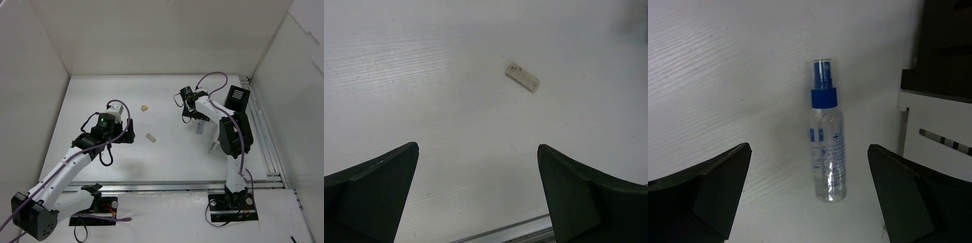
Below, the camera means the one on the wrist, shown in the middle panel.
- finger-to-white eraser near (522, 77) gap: 19.0 centimetres
